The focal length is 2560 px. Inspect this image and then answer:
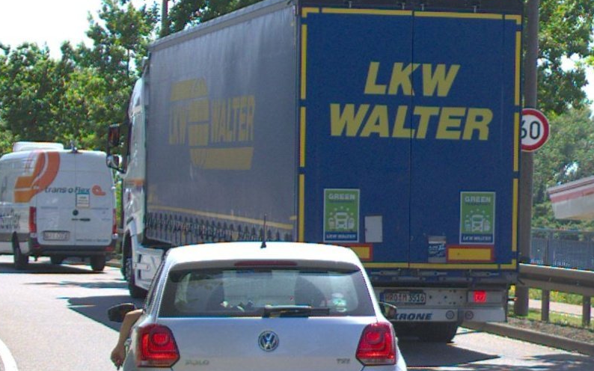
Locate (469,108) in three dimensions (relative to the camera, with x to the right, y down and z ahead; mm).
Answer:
(1903, -845, 28334)

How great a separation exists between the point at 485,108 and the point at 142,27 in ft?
123

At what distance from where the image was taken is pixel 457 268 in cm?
2829

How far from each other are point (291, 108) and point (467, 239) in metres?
2.98

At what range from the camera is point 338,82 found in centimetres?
2796

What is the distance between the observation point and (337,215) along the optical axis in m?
28.1

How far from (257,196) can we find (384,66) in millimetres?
5008

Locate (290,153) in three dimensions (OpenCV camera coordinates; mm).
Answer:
(-77, -367, 30177)

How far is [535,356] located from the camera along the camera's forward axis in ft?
93.7

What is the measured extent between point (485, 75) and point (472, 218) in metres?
1.58

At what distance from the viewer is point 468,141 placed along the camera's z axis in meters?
28.3

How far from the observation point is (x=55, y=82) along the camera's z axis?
76.6 metres

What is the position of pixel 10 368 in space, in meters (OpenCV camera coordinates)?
(-2.85, 1.81, 25.60)

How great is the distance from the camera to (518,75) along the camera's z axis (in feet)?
93.1

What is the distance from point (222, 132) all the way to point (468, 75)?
7.98 meters

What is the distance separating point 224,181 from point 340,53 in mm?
7770

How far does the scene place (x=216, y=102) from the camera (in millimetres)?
36081

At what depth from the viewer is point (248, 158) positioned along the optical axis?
109ft
